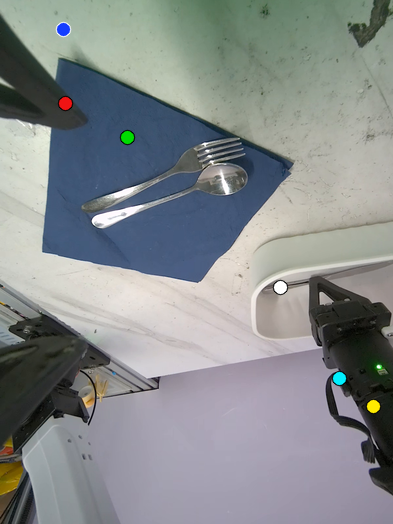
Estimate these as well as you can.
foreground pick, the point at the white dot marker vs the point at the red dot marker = point at the red dot marker
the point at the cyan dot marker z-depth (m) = 0.253
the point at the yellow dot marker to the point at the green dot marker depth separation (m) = 0.033
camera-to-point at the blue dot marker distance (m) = 0.133
